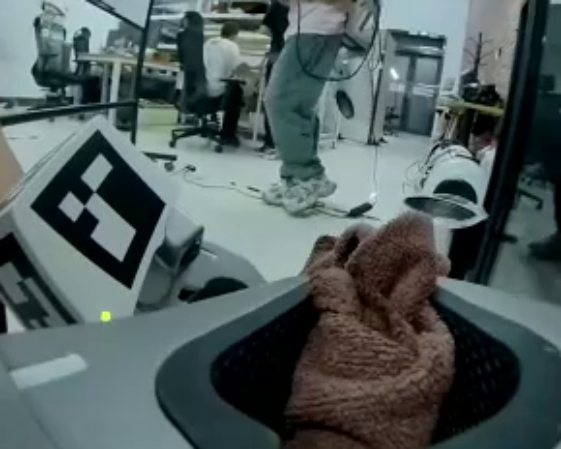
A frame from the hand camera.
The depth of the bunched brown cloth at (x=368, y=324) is 9 centimeters.
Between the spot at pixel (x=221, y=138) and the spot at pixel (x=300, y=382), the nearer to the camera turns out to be the spot at pixel (x=300, y=382).
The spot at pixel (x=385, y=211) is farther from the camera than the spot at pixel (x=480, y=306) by 148 centimeters.
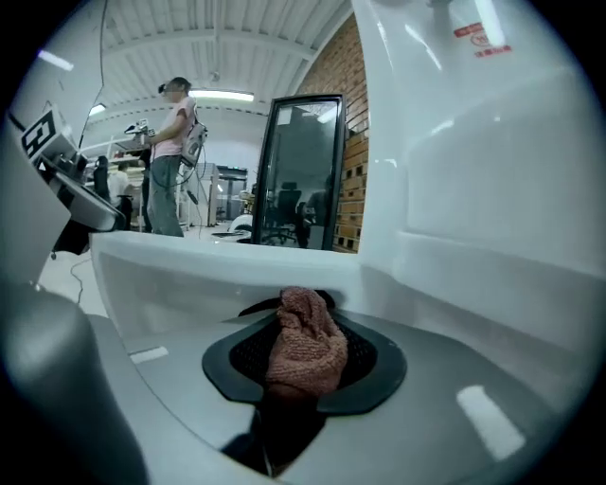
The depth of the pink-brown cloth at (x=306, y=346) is 6 centimeters.
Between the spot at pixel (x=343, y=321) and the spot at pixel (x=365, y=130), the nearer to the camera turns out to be the spot at pixel (x=343, y=321).
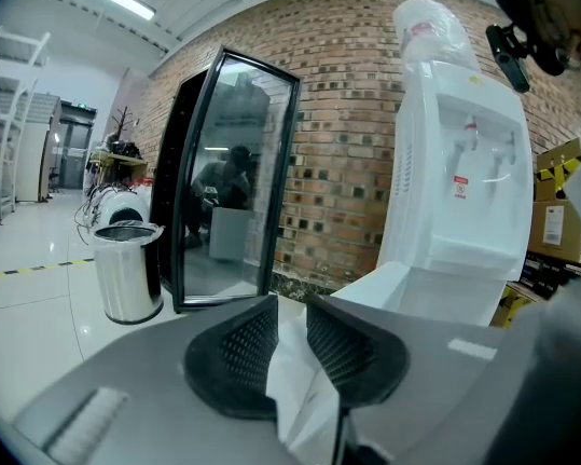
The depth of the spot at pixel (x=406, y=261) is 26 centimeters.
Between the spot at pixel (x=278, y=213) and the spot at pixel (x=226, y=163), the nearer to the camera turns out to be the spot at pixel (x=226, y=163).
